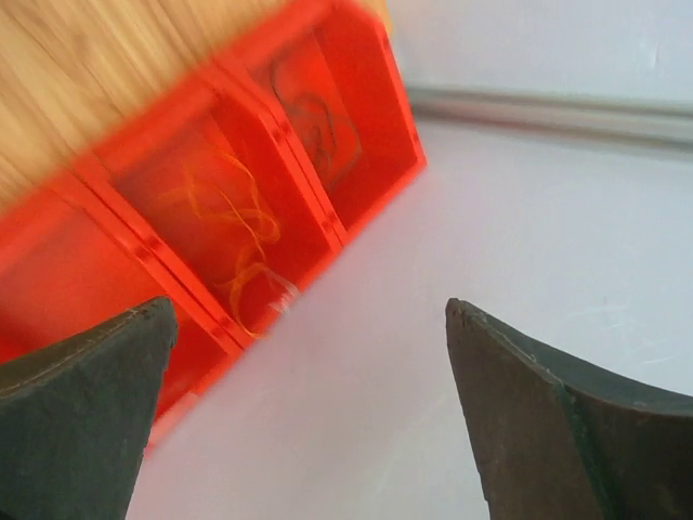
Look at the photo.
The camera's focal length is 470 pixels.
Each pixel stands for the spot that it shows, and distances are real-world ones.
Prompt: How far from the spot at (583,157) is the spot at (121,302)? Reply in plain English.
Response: The Euclidean distance from the spot at (121,302) to the spot at (583,157) measures 38.8 centimeters.

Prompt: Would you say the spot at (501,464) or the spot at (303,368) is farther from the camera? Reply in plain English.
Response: Of the spot at (501,464) and the spot at (303,368), the one farther from the camera is the spot at (303,368).

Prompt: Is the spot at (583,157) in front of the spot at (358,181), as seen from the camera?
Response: Yes

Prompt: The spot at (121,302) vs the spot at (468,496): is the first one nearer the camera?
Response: No

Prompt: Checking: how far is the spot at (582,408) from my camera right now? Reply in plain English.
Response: The scene depth at the spot at (582,408) is 7.3 centimeters.

